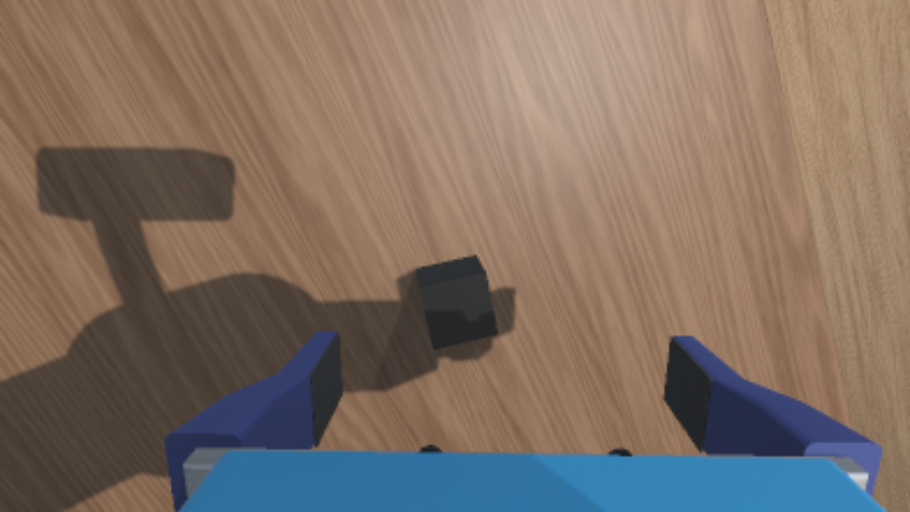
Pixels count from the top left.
Operator: How much farther forward along the approach axis is the cube than the fingertips in mm? Tell me briefly.
Robot: About 65 mm, forward only.
Operator: Vertically, in the gripper's view, how far is pixel <112, 161> from the jaws' center line in mm? Answer in a sentence.
Robot: Move 56 mm up.
Operator: distance left right from fingers to the cube in mm? Tell me briefly.
Robot: Approximately 16 mm left.
Operator: how far left-right is pixel <112, 161> relative to the hand
[mm] Tell me briefly.
Robot: Best guess: 158 mm left.
